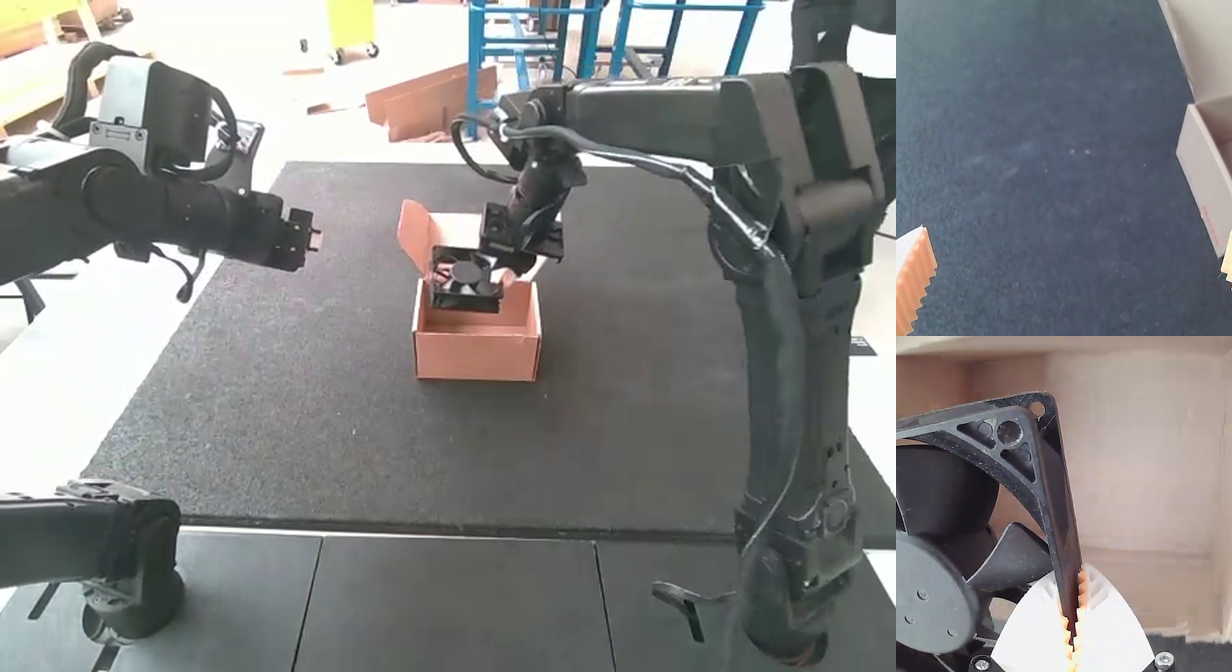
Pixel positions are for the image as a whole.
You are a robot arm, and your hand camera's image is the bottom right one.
Checking the point at (1032,641) against the point at (1181,431), the farther from the camera turns out to be the point at (1181,431).
The range from the camera to the point at (1127,473) is 9.3 in.
In this image, the depth of the point at (1084,574) is roughly 5.5 in.
Relative to the camera, the point at (1132,551) sits at a depth of 9.8 in.
The point at (1032,641) and the point at (1132,551) sit about 5.8 in from each other.
From where the picture was taken, the point at (1085,414) is about 9.2 in away.
